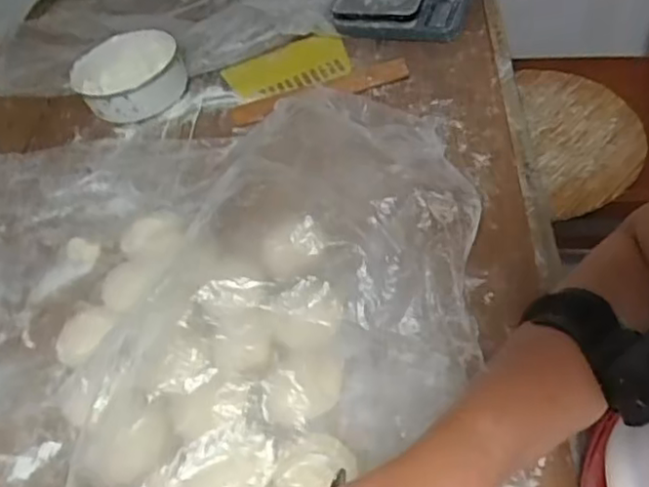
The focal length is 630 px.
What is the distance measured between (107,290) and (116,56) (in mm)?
387

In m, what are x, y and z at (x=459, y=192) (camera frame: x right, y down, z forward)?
(0.131, -0.049, 0.600)

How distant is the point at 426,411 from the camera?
20.67 inches

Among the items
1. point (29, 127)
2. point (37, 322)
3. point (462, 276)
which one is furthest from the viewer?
point (29, 127)

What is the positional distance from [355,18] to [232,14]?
0.607ft

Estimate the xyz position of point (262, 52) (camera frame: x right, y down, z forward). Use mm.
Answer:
(-88, -280, 935)

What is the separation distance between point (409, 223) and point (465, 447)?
1.039 feet

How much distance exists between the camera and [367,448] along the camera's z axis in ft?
1.742

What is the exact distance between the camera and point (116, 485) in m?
0.517

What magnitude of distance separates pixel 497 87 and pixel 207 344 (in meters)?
0.461

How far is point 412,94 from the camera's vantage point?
792mm

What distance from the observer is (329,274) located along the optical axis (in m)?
0.592

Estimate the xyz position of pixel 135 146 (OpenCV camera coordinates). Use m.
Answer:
(-0.232, -0.124, 0.838)

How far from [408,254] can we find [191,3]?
0.687 metres

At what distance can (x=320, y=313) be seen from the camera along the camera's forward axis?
1.914 feet

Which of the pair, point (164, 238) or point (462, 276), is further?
point (164, 238)

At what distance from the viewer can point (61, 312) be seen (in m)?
0.703

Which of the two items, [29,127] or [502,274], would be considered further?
[29,127]

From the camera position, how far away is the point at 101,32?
42.33 inches

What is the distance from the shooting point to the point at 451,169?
66.4 centimetres

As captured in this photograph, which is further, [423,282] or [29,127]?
[29,127]

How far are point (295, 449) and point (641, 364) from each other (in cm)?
30.1

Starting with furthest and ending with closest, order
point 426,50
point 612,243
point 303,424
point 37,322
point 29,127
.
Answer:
point 29,127 > point 426,50 > point 37,322 > point 303,424 > point 612,243
